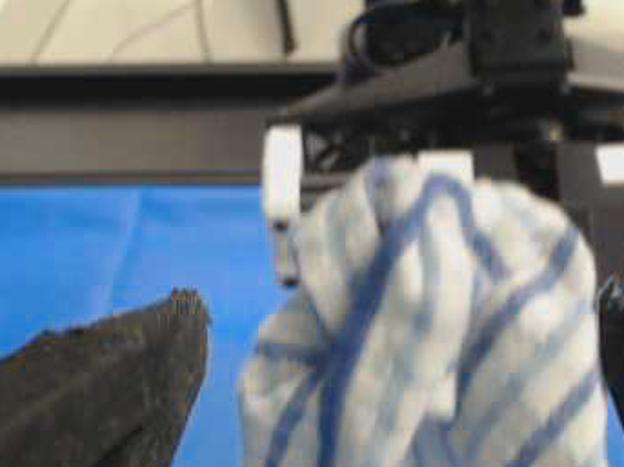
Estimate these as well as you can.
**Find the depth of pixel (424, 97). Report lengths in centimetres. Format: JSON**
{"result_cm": 26.9}

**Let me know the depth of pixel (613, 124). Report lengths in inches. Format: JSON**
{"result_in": 10.8}

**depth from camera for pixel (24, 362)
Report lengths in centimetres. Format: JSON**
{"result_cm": 12.6}

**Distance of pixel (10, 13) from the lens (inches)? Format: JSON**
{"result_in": 105.3}

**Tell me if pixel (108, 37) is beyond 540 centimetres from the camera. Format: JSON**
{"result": false}

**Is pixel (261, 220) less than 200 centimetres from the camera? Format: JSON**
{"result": true}

